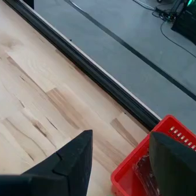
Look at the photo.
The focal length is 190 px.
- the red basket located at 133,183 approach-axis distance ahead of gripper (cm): 12.5
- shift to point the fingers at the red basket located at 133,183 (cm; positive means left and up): (-3.5, -15.3)
